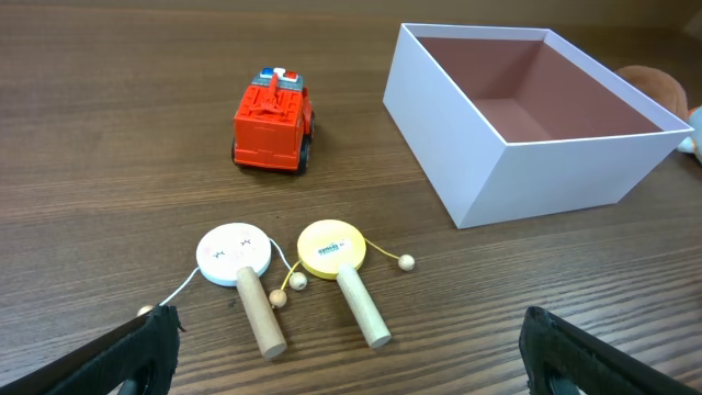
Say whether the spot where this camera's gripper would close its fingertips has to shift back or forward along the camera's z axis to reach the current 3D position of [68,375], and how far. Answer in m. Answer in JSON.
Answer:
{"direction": "back", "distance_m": 0.035}

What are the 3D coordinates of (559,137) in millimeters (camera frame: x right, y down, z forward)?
(238, -69, 404)

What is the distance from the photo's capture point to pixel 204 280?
0.785ft

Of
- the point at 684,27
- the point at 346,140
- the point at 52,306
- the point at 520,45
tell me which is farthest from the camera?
the point at 684,27

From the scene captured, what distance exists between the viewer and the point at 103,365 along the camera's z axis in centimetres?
6.7

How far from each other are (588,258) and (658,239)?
8.9 cm

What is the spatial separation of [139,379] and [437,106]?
283 millimetres

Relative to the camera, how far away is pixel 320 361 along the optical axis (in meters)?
0.215

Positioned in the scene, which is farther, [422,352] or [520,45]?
[520,45]

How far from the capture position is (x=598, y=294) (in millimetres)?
277

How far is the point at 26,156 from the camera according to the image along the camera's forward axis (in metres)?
0.290

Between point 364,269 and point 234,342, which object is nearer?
point 234,342

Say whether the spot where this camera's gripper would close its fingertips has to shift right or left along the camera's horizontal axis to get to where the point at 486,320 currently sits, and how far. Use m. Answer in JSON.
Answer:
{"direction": "right", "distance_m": 0.095}

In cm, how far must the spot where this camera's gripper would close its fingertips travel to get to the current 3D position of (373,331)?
12.9

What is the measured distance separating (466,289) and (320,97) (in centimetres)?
26.3

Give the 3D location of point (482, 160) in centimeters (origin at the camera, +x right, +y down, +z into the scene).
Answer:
(9.5, -2.7, 25.9)

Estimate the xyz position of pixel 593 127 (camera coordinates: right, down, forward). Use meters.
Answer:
(0.251, -0.073, 0.364)

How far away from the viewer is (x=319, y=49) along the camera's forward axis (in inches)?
19.09

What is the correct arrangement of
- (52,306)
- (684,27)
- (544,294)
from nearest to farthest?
(52,306), (544,294), (684,27)

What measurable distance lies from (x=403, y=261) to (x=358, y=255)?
3.4cm

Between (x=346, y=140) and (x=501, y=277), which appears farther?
(x=346, y=140)

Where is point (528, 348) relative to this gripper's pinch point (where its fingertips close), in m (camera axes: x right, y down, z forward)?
(0.047, 0.005, -0.003)

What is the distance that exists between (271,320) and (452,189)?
179 millimetres

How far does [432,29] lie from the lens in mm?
367

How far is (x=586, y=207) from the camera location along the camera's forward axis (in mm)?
344

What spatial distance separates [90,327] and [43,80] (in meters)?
0.293

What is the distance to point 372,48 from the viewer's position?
20.09 inches
